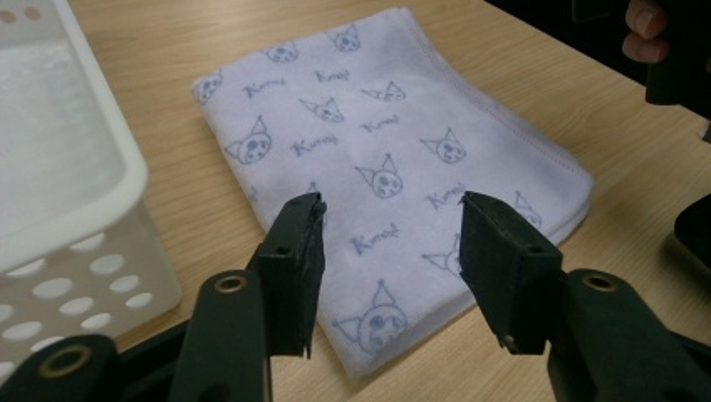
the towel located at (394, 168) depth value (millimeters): 205
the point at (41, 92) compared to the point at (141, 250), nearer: point at (141, 250)
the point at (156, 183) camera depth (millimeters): 209
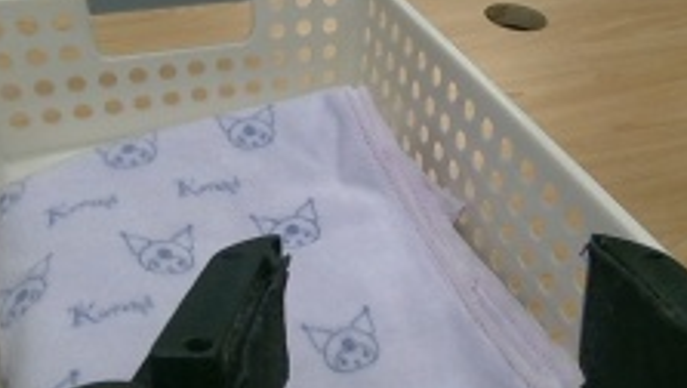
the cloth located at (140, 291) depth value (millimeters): 238
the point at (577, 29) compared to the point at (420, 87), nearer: point at (420, 87)
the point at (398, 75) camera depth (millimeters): 341
